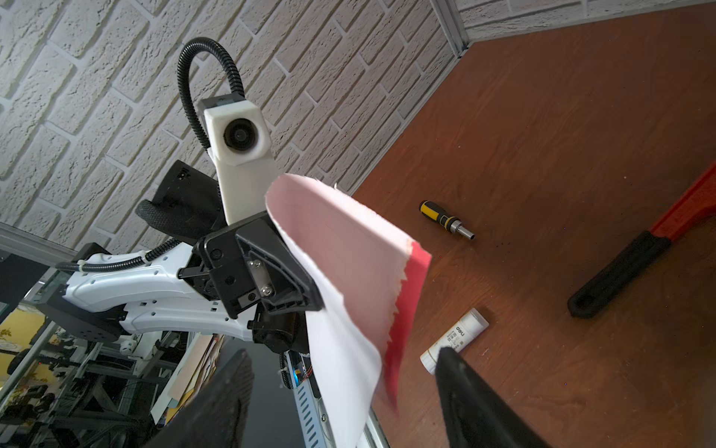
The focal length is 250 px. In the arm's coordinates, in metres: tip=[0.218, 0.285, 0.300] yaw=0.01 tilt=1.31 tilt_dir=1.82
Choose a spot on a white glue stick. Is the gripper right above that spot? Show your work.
White glue stick: pixel (471, 324)
Spot straight below the gripper: (361, 369)
Gap right in the picture ≈ -0.015 m, after correcting for the viewing angle (in raw pixels, the point is right of the landing spot)
Gap up in the picture ≈ 0.097 m
Picture right, in the arm's axes = (cos(yaw), sin(yaw)) = (cos(0.01), sin(0.01)) = (1.000, 0.010)
Picture up, in the arm's axes = (-sin(yaw), cos(yaw)) = (-0.010, 1.000)
Move = gap right × picture right + gap up × picture up = -0.015 × (1.000, 0.010) + 0.097 × (-0.010, 1.000) = (-0.016, 0.097) m
Target = tip + move = (0.218, 0.285) + (-0.016, 0.097) = (0.202, 0.382) m
Distance to move = √((-0.016)² + 0.097²) = 0.098 m
Lined up (within 0.02 m)? 0.098 ≥ 0.02, so no
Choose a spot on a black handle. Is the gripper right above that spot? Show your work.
Black handle: pixel (595, 294)
Spot straight below the gripper: (361, 369)
Gap right in the picture ≈ 0.112 m
Gap up in the picture ≈ 0.095 m
Picture right, in the arm's axes = (cos(yaw), sin(yaw)) = (cos(0.01), sin(0.01)) = (1.000, 0.010)
Picture up, in the arm's axes = (-sin(yaw), cos(yaw)) = (-0.010, 1.000)
Move = gap right × picture right + gap up × picture up = 0.112 × (1.000, 0.010) + 0.095 × (-0.010, 1.000) = (0.111, 0.096) m
Target = tip + move = (0.218, 0.285) + (0.111, 0.096) = (0.329, 0.381) m
Distance to move = √(0.111² + 0.096²) = 0.147 m
Lined up (within 0.02 m)? 0.147 ≥ 0.02, so no
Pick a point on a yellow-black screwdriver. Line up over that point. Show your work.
Yellow-black screwdriver: pixel (431, 209)
Spot straight below the gripper: (361, 369)
Gap right in the picture ≈ -0.018 m, after correcting for the viewing angle (in raw pixels, the point is right of the landing spot)
Gap up in the picture ≈ 0.290 m
Picture right, in the arm's axes = (cos(yaw), sin(yaw)) = (cos(0.01), sin(0.01)) = (1.000, 0.010)
Picture up, in the arm's axes = (-sin(yaw), cos(yaw)) = (-0.010, 1.000)
Move = gap right × picture right + gap up × picture up = -0.018 × (1.000, 0.010) + 0.290 × (-0.010, 1.000) = (-0.021, 0.290) m
Target = tip + move = (0.218, 0.285) + (-0.021, 0.290) = (0.197, 0.575) m
Distance to move = √((-0.021)² + 0.290²) = 0.291 m
Lined up before moving (within 0.02 m)? 0.291 ≥ 0.02, so no
